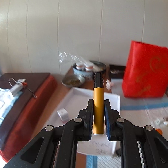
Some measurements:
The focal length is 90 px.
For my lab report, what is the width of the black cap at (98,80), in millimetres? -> 13
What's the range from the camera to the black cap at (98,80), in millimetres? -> 130
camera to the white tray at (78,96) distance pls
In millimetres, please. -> 492
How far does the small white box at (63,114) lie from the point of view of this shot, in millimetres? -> 318
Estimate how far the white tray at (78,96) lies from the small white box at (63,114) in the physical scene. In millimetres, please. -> 180
